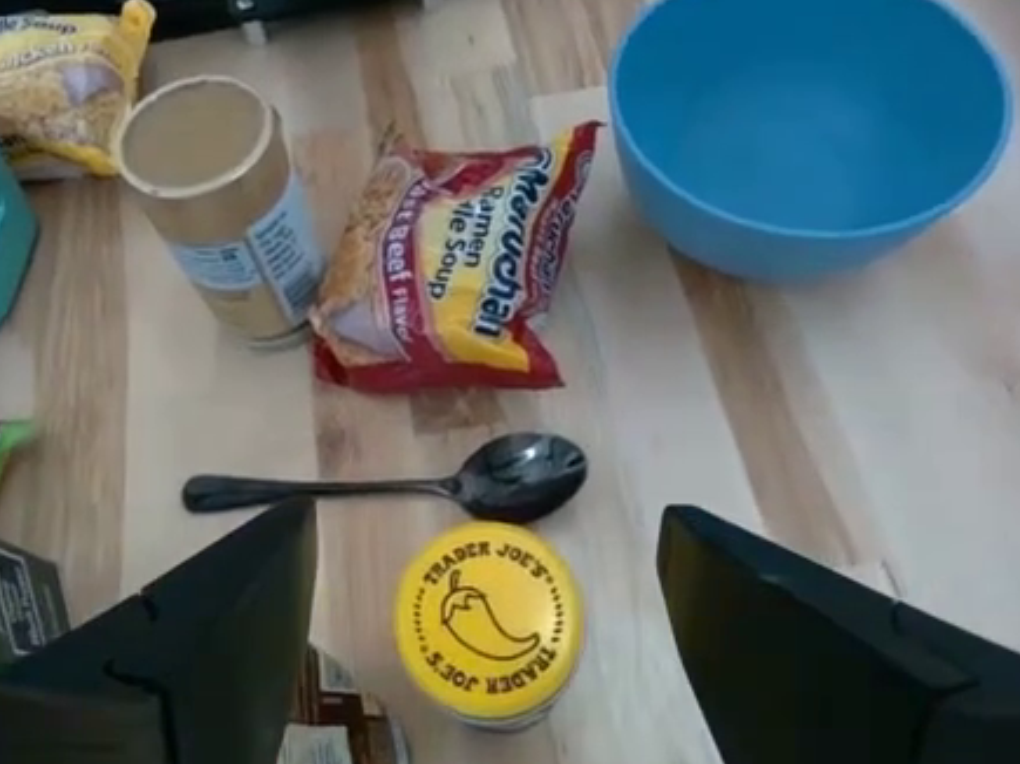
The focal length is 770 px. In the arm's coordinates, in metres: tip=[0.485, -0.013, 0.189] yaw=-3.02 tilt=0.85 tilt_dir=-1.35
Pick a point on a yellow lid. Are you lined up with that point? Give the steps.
Yellow lid: at (491, 598)
Spot straight below the gripper: (503, 652)
Gap right in the image ≈ -0.002 m
Gap up in the image ≈ 0.013 m
Image right, in the arm's axes = (cos(yaw), sin(yaw)) = (cos(-3.02), sin(-3.02)) = (-0.993, -0.121)
Image up, in the arm's axes = (-sin(yaw), cos(yaw)) = (0.121, -0.993)
Move = gap right * image right + gap up * image up = -0.002 * (-0.993, -0.121) + 0.013 * (0.121, -0.993) = (0.004, -0.013) m
Target = tip + move = (0.485, -0.013) + (0.004, -0.013) = (0.489, -0.026) m
Distance to move = sqrt(0.004^2 + (-0.013)^2) = 0.014 m
Lined up (within 0.02 m)? 0.014 < 0.02, so yes
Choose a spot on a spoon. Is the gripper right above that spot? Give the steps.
Spoon: at (521, 474)
Spot straight below the gripper: (503, 652)
Gap right in the image ≈ 0.009 m
Gap up in the image ≈ 0.083 m
Image right, in the arm's axes = (cos(yaw), sin(yaw)) = (cos(-3.02), sin(-3.02)) = (-0.993, -0.121)
Image up, in the arm's axes = (-sin(yaw), cos(yaw)) = (0.121, -0.993)
Move = gap right * image right + gap up * image up = 0.009 * (-0.993, -0.121) + 0.083 * (0.121, -0.993) = (0.001, -0.084) m
Target = tip + move = (0.485, -0.013) + (0.001, -0.084) = (0.486, -0.097) m
Distance to move = sqrt(0.001^2 + (-0.084)^2) = 0.084 m
Lined up (within 0.02 m)? 0.084 >= 0.02, so no
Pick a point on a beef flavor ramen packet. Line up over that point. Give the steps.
Beef flavor ramen packet: at (444, 273)
Spot straight below the gripper: (503, 652)
Gap right in the image ≈ -0.017 m
Gap up in the image ≈ 0.155 m
Image right, in the arm's axes = (cos(yaw), sin(yaw)) = (cos(-3.02), sin(-3.02)) = (-0.993, -0.121)
Image up, in the arm's axes = (-sin(yaw), cos(yaw)) = (0.121, -0.993)
Move = gap right * image right + gap up * image up = -0.017 * (-0.993, -0.121) + 0.155 * (0.121, -0.993) = (0.036, -0.152) m
Target = tip + move = (0.485, -0.013) + (0.036, -0.152) = (0.521, -0.165) m
Distance to move = sqrt(0.036^2 + (-0.152)^2) = 0.156 m
Lined up already (within 0.02 m)? 0.156 >= 0.02, so no
